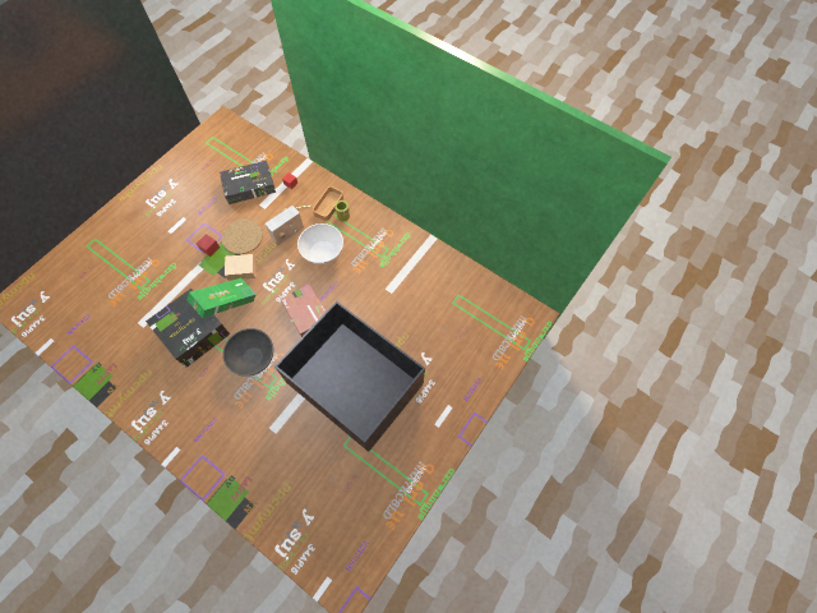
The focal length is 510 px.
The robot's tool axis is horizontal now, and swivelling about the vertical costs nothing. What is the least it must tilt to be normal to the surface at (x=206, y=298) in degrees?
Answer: 56°
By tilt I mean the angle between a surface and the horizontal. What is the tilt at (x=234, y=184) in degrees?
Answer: 0°
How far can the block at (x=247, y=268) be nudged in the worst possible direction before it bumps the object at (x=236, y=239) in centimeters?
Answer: 1.8 cm
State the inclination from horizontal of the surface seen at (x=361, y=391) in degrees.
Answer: 0°
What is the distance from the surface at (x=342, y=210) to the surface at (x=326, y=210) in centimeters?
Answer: 6.6 cm
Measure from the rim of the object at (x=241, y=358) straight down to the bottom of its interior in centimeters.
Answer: 3.5 cm
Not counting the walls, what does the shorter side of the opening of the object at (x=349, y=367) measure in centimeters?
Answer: 16.3 cm
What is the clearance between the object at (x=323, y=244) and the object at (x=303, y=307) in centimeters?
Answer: 4.4 cm
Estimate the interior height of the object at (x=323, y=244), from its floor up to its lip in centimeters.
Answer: 3.8 cm
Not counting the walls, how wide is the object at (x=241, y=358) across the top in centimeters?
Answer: 9.5 cm
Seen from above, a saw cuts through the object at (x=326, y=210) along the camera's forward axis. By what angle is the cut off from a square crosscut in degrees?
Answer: 63°
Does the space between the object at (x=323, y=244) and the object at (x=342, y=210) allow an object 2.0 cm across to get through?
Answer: yes
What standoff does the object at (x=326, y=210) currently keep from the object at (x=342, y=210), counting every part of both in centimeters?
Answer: 1.0 cm
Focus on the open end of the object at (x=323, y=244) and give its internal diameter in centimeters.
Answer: 9.6 cm
